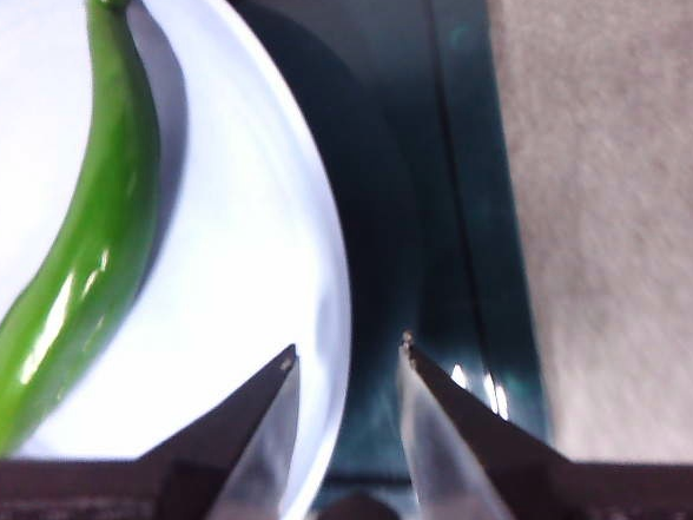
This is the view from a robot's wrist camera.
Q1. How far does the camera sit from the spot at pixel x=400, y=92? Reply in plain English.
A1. Depth: 13.8 centimetres.

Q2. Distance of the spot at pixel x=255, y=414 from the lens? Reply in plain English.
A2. That's 9.4 centimetres.

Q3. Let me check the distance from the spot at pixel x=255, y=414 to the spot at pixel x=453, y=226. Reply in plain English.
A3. That's roughly 7.2 centimetres.

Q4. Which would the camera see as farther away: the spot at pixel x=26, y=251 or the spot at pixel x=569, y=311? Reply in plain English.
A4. The spot at pixel x=26, y=251 is the farther one.

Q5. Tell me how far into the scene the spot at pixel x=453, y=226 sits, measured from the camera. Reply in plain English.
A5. Maybe 13.8 centimetres.

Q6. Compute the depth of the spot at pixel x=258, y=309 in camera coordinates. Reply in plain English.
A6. The depth is 15.5 centimetres.

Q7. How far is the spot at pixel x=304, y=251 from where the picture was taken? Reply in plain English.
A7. 14.5 centimetres.

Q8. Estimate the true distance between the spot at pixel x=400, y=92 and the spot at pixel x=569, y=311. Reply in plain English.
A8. Roughly 7.1 centimetres.

